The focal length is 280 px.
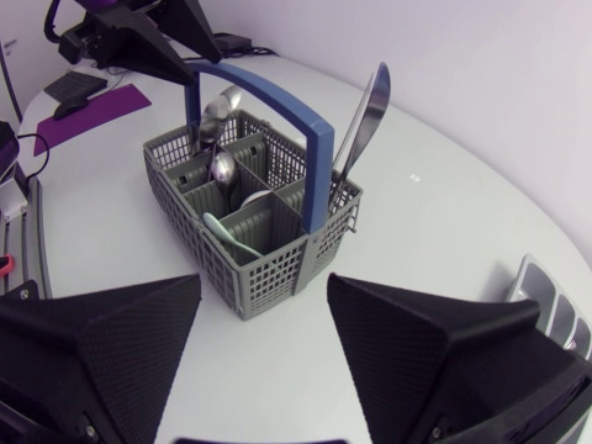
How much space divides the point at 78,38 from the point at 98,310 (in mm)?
195

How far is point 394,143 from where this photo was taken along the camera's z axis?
1.900 ft

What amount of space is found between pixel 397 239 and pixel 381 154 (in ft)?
0.719

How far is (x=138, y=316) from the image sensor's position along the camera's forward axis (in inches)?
2.34

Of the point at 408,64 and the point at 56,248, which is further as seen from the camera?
the point at 408,64

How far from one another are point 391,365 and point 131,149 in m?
0.575

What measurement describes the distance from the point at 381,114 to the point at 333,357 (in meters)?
0.245

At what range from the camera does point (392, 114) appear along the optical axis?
2.260 ft

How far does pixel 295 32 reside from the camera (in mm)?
847

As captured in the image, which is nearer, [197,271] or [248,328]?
[248,328]

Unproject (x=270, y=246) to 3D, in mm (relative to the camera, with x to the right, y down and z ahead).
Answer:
(-27, 26, 303)

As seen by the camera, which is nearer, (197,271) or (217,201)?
(217,201)

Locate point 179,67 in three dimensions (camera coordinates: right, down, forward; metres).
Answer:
(-0.086, -0.118, 0.176)

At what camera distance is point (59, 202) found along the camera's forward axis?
36.5 centimetres

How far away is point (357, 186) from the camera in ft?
0.897

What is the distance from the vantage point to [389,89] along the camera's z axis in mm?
212

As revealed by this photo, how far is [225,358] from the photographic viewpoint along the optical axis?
0.259m

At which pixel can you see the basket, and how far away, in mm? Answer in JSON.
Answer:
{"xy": [279, 283], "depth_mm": 265}
